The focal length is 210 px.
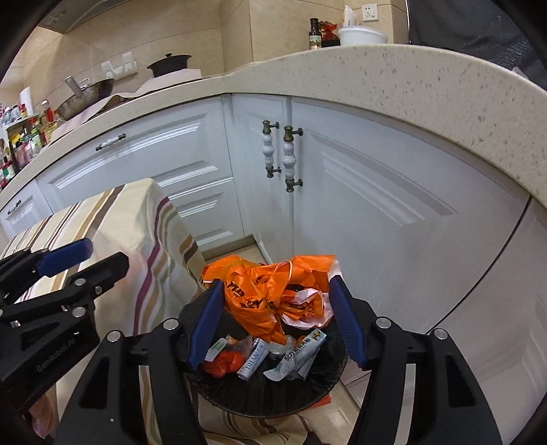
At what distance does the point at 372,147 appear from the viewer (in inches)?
7.36

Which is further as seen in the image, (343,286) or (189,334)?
(343,286)

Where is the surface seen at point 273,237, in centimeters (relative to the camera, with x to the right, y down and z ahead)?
(-0.8, 2.0, 64.4)

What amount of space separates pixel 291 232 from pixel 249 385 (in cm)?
34.0

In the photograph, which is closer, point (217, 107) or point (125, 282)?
point (125, 282)

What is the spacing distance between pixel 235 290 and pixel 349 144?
20.1cm

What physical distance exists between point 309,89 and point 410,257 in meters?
0.22

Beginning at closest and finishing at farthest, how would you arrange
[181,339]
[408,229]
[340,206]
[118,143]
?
[181,339] < [408,229] < [340,206] < [118,143]

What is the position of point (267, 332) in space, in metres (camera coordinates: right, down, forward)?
(-0.005, 0.059, 0.112)

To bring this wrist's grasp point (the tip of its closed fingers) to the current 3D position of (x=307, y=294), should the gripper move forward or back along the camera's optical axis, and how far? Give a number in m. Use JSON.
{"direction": "back", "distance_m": 0.022}

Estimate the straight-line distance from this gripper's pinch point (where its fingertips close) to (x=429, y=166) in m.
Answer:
0.15

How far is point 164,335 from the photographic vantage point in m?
0.06

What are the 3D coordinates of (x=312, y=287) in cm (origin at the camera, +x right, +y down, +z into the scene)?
(2.0, 3.1, 11.0)

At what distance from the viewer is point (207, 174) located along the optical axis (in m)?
0.72

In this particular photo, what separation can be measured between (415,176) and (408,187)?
0.01 metres

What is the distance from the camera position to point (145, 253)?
0.23 metres

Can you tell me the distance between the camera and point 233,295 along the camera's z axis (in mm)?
108

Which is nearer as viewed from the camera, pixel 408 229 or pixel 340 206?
pixel 408 229

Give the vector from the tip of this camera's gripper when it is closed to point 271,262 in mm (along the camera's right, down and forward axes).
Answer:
(-20, 85, 665)

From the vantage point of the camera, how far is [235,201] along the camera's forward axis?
84.3cm

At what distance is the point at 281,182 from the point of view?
1.423ft

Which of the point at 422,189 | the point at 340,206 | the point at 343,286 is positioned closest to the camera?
the point at 343,286

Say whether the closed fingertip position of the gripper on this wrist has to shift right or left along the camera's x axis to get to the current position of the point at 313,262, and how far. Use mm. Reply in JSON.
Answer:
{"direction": "right", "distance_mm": 20}

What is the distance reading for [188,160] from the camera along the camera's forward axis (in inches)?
25.71

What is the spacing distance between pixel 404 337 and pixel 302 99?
30.4 cm

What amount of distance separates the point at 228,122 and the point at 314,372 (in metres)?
0.73

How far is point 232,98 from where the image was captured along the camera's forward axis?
0.56 meters
